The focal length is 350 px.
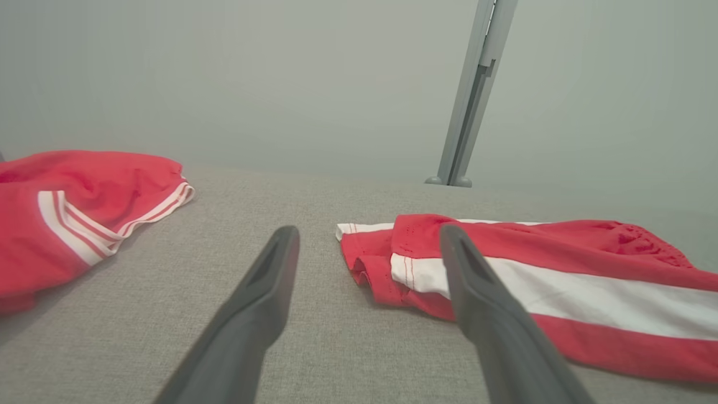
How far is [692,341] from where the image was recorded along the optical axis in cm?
21.1

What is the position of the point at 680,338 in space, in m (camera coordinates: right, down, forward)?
(0.215, 0.091, 0.213)

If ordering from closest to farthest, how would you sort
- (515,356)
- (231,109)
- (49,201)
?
(515,356) → (49,201) → (231,109)

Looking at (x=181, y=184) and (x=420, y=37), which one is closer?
(x=181, y=184)

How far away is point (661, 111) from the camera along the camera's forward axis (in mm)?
742

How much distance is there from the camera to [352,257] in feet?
0.990

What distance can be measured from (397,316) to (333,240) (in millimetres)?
103

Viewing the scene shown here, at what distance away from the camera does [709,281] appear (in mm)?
215

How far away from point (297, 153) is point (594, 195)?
724 mm

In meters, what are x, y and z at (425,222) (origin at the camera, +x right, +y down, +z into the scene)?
(0.057, 0.018, 0.292)

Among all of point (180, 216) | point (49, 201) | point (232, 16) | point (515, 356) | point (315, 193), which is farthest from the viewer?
point (232, 16)

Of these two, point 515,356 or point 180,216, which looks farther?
point 180,216

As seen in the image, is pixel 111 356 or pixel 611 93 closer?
pixel 111 356

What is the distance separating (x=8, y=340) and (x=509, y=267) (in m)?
0.331

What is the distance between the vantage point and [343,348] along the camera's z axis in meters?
0.229

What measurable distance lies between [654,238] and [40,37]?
0.968 meters

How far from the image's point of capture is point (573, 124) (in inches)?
29.80

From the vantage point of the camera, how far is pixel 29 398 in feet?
0.610

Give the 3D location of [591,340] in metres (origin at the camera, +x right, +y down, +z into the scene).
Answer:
(0.158, 0.094, 0.223)

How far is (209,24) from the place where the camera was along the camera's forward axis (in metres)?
0.636

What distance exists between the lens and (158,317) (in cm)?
23.9

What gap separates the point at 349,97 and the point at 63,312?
1.896ft

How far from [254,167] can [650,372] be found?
71.4 centimetres
